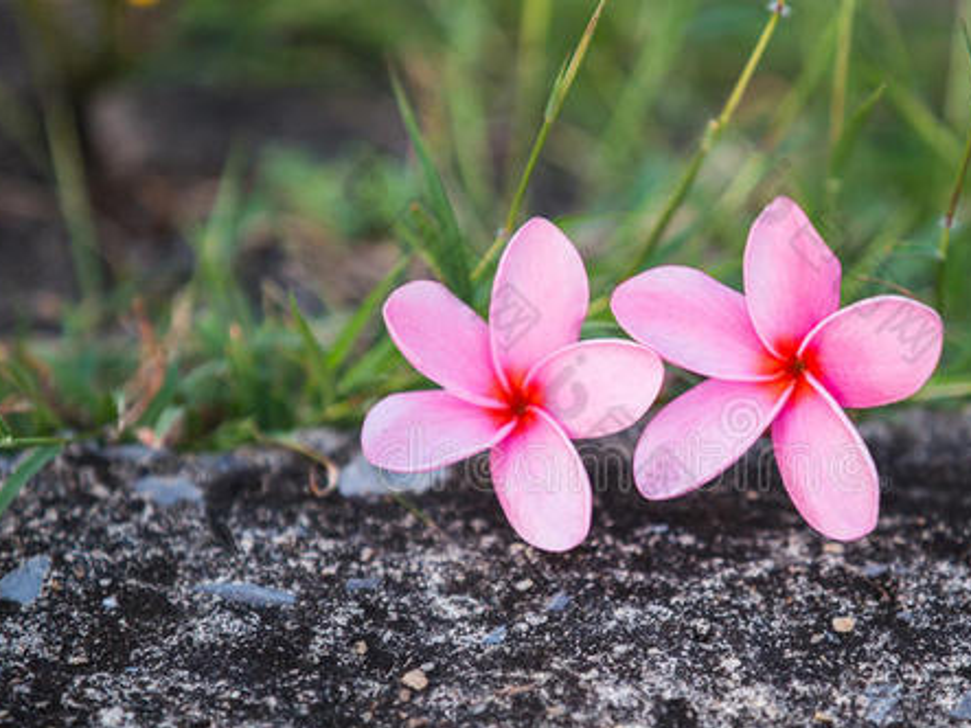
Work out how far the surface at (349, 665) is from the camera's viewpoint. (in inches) about 13.8 inches
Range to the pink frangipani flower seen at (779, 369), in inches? about 13.9 inches
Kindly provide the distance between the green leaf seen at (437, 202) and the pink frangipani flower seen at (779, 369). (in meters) about 0.095 meters
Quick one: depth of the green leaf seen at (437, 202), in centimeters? about 39.1 centimeters
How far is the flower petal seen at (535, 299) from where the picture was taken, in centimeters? about 34.9 centimeters
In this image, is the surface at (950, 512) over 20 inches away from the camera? no
